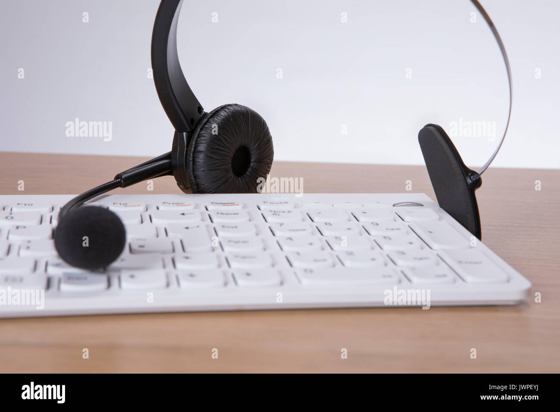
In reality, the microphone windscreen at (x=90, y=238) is 0.9 in wide.
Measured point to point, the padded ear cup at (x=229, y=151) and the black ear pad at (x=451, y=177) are 4.3 in apart.
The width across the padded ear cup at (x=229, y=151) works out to 1.9 in.
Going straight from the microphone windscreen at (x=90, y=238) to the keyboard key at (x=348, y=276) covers 3.4 in.
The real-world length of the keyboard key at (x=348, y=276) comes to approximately 1.4 in.
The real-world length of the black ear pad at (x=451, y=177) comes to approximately 2.2 in.
